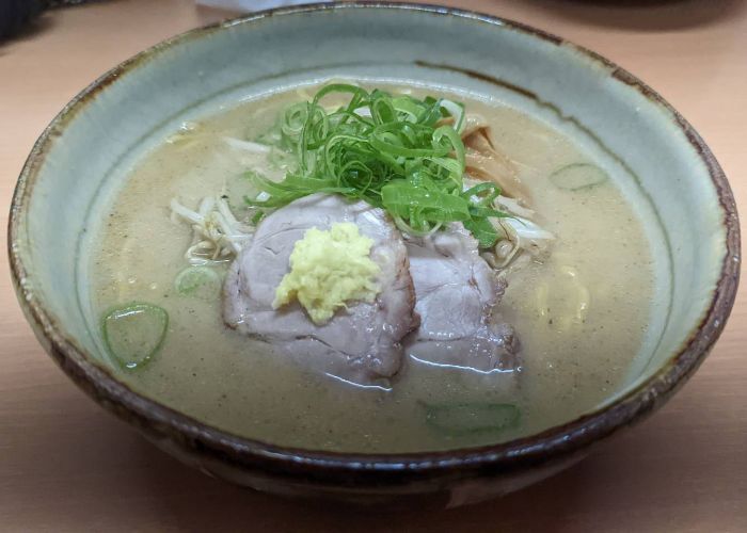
the chopped green onion located at (382, 160) longest visible dimension ... 68 mm
the pork slice located at (351, 326) depth (from camera) ... 279 mm
depth to the chopped green onion located at (382, 160) ... 303 mm
